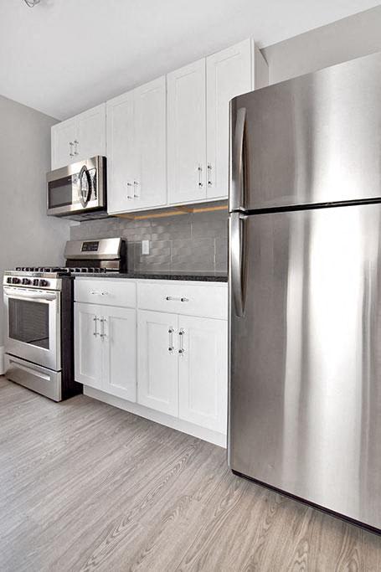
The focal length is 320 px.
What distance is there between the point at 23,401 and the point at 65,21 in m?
2.49

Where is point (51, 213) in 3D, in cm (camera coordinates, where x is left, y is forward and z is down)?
(130, 302, -68)

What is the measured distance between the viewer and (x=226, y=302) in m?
1.64

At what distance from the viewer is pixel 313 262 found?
1194mm

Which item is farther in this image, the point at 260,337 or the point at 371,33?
the point at 371,33

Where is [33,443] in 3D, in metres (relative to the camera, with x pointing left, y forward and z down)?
(0.87, 1.80, 0.88)

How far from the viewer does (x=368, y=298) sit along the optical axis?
1.11 meters

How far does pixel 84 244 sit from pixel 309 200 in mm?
2342

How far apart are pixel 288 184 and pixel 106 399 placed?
1870mm

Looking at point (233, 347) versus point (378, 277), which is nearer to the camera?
point (378, 277)

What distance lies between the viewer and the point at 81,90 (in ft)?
8.78

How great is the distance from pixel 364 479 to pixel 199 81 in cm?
224

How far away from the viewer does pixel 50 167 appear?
3217 millimetres

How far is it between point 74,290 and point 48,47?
5.40 feet

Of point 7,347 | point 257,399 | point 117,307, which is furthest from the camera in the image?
point 7,347

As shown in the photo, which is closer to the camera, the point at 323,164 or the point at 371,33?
the point at 323,164

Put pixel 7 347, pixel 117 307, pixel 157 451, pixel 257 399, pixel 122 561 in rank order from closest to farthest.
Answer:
pixel 122 561
pixel 257 399
pixel 157 451
pixel 117 307
pixel 7 347

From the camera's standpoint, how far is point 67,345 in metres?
2.37

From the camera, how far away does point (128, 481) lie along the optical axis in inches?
58.8

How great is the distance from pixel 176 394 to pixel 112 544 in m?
0.77

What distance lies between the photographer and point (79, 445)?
5.82 feet

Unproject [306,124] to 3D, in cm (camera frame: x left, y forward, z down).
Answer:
(-43, 120, -60)

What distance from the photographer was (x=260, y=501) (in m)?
1.37
